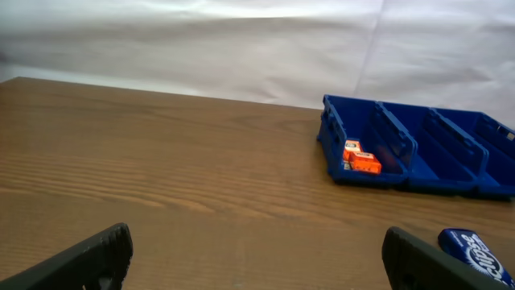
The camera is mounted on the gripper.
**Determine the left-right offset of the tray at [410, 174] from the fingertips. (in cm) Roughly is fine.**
20 centimetres to the right.

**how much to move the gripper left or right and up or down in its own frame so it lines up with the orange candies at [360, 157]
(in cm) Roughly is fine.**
14 centimetres to the right, 11 centimetres down.

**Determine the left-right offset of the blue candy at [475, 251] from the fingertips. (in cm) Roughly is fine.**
23 centimetres to the right.

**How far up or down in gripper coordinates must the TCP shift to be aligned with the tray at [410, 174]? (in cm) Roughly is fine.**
12 centimetres down.

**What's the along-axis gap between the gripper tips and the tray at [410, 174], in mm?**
245 millimetres.

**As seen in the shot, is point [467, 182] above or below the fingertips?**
Above.

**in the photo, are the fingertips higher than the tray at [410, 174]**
No.

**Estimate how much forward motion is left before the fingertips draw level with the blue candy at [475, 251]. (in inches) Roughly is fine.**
6 inches.

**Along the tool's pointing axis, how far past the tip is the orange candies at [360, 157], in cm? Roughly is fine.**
27 centimetres.

